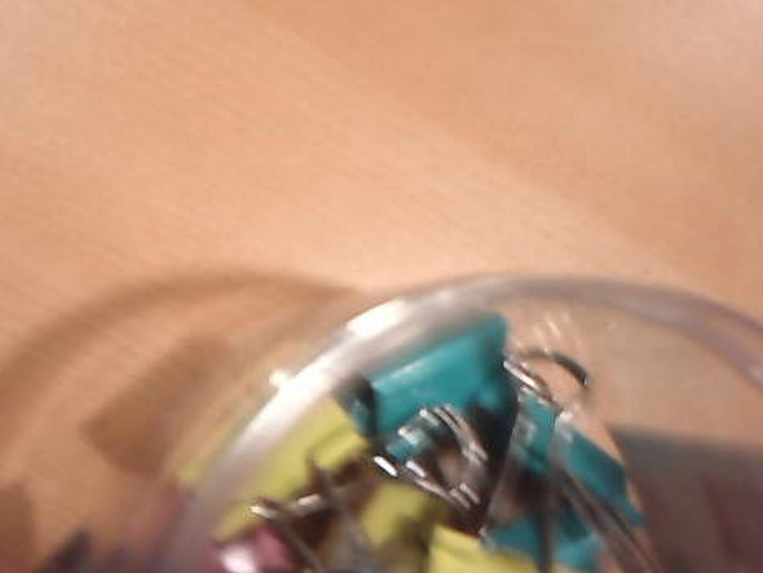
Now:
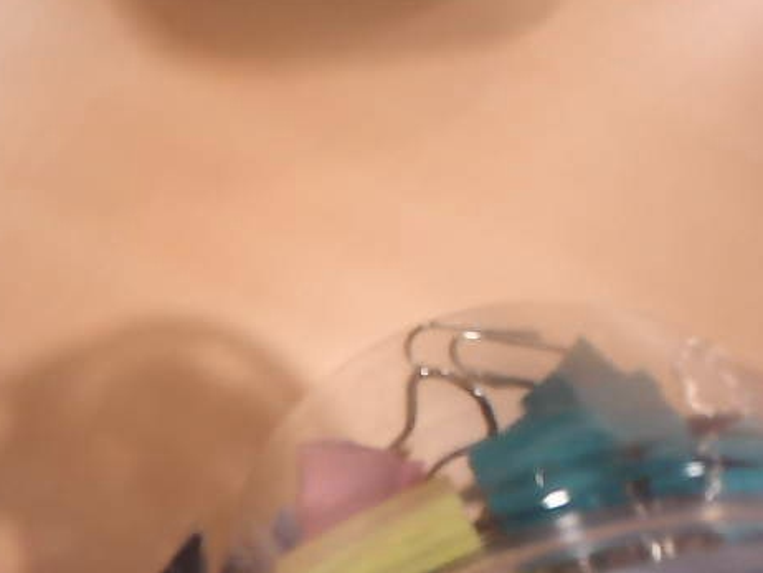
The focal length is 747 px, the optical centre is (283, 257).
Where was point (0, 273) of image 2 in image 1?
[119, 69]
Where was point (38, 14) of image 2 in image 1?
out of view
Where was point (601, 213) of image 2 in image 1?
out of view
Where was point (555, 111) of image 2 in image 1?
out of view
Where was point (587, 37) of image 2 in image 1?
out of view
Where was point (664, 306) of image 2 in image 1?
out of view
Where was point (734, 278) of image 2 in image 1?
out of view
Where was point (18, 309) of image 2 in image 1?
[142, 124]
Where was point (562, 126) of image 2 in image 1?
out of view
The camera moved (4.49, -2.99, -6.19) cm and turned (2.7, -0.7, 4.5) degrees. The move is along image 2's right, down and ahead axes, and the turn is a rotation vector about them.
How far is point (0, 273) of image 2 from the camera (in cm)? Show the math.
In image 1: (119, 69)
Lens distortion: small
Corrected for the turn = (119, 69) rotated by (-2.7, 0.7, -4.5) degrees = (117, 119)
Parallax in y = 119 - 273 = -154 px
Pixels from centre = 119 - 257 = -138 px
Depth = (focal length * move down - pixels from centre * move ahead) / parallax = (747 * (-2.99) - (-138) * (-6.19)) / (-154) = (-2233.53 - 854.22) / (-154) = -3087.75 / (-154) = 20.1 cm
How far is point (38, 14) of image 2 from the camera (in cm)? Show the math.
In image 1: out of view, so can't triangulate
Depth by eye ~ 21.0 cm
